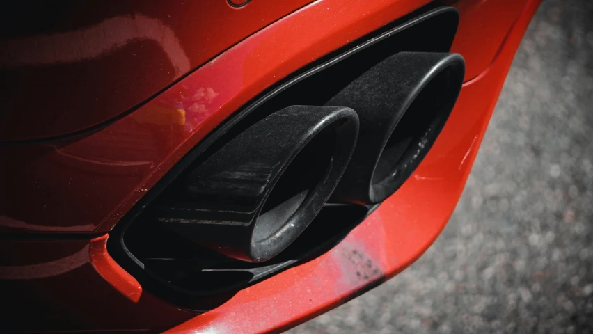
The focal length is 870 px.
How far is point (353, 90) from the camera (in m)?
0.527
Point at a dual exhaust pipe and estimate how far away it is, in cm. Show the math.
Pixel: (317, 158)
Edges: (179, 234), (463, 75)
Span in pixels = sqrt((463 - 179)^2 + (234 - 75)^2) = 325 px
Physical span ≈ 19.0 cm
Depth = focal length * physical span / span in pixels = 870 * 19.0 / 325 = 50.9 cm
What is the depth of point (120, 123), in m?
0.432
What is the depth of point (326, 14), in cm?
46.9
